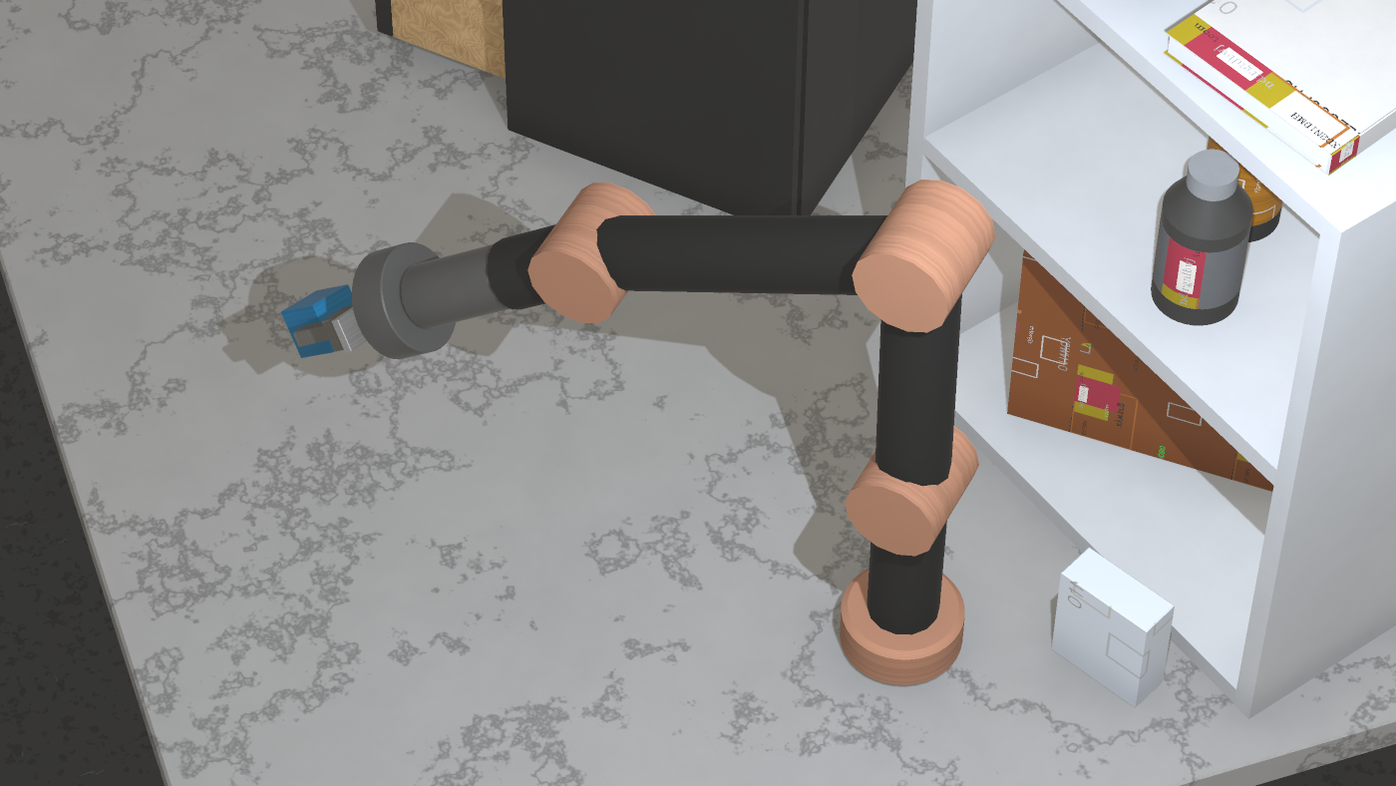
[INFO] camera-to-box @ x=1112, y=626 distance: 2.49 metres.
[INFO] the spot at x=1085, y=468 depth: 2.63 metres.
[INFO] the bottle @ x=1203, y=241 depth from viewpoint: 2.36 metres.
